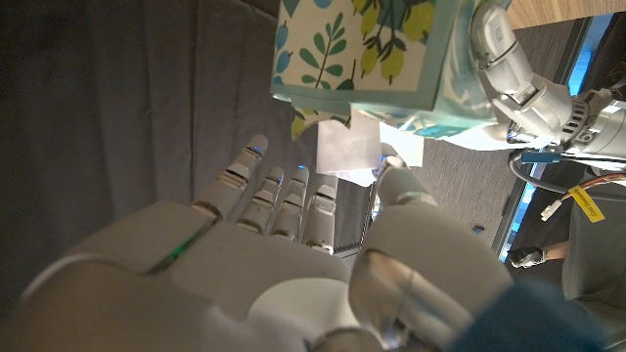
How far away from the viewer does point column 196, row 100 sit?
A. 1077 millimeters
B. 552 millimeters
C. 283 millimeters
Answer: B. 552 millimeters
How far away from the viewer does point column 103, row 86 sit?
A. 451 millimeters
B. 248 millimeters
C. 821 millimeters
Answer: A. 451 millimeters
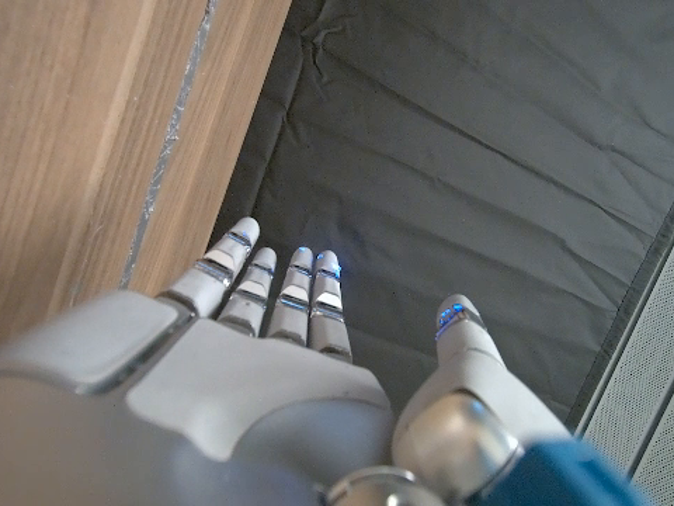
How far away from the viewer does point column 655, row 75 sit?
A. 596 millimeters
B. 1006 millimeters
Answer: A. 596 millimeters
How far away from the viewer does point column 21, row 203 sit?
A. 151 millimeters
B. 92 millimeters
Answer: A. 151 millimeters
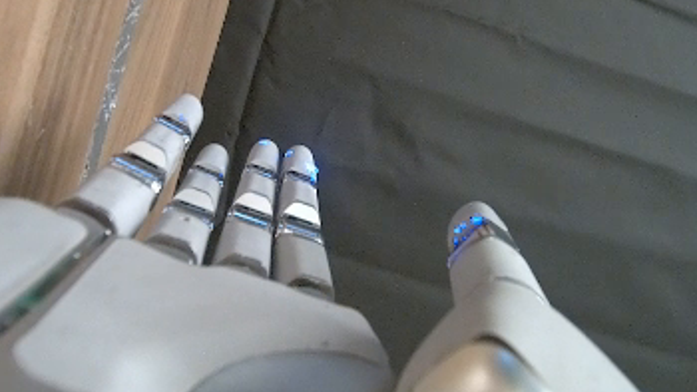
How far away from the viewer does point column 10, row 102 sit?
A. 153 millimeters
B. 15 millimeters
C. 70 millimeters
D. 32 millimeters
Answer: A. 153 millimeters
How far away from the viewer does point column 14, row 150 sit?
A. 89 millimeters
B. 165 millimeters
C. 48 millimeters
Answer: B. 165 millimeters
